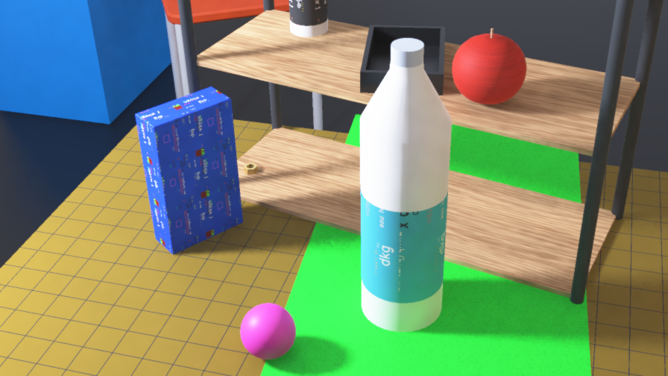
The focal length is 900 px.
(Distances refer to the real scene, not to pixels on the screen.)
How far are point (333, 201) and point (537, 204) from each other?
25.8 cm

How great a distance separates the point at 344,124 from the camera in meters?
2.846

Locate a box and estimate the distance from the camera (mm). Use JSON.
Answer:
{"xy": [191, 168], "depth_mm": 1039}

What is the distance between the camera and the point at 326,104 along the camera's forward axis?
2962mm

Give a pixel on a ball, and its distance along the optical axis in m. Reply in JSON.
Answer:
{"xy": [268, 331], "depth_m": 0.891}

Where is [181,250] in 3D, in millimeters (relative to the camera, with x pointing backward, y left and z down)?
(-1083, 184, 75)

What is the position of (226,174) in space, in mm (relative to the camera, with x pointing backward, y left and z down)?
(-1077, 129, -17)

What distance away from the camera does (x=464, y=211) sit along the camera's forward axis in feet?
3.700

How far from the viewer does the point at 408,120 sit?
0.825 m

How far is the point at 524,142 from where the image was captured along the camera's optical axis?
1.277m

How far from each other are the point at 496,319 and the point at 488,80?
0.842 feet

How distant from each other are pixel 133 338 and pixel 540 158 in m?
0.609

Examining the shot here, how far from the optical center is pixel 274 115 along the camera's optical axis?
130.3cm

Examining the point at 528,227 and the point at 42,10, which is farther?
the point at 42,10

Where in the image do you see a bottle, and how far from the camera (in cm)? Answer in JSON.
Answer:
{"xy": [404, 195], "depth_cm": 85.9}

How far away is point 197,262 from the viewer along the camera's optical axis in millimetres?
1065

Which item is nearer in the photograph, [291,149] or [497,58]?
[497,58]

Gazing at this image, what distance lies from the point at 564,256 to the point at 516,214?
0.096 metres

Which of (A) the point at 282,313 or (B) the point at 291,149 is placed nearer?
(A) the point at 282,313
